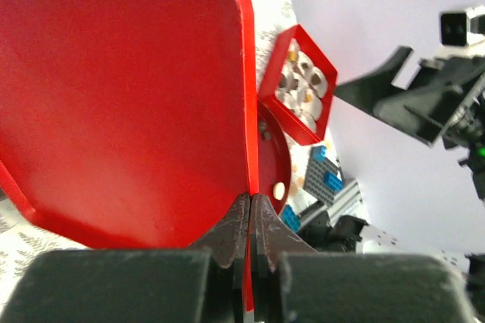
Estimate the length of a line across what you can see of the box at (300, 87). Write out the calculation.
True size ~ 23.2 cm
Edges: (272, 52), (327, 121)
Size in the image = sqrt((327 - 272)**2 + (121 - 52)**2) = 88 px
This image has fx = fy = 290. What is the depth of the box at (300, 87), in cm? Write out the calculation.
Distance = focal length * true size / size in the image = 290 * 23.2 / 88 = 76.5 cm
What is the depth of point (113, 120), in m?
0.152
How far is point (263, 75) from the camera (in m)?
0.707
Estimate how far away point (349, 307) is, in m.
0.029
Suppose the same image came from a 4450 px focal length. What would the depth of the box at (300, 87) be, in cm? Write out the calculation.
Distance = focal length * true size / size in the image = 4450 * 23.2 / 88 = 1173.2 cm
